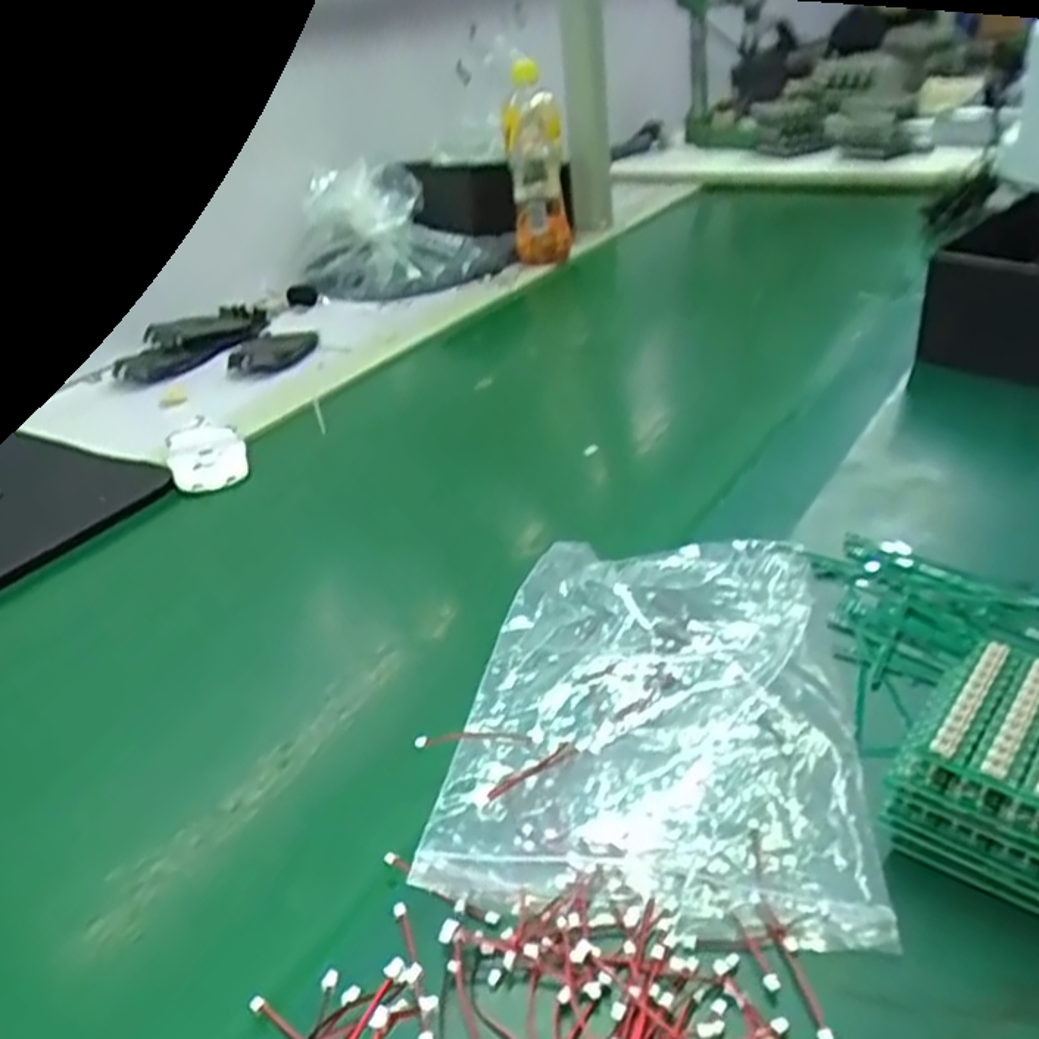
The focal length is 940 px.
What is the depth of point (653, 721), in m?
0.431
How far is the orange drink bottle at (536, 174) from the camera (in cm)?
108.7
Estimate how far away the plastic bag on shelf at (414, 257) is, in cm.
111.6
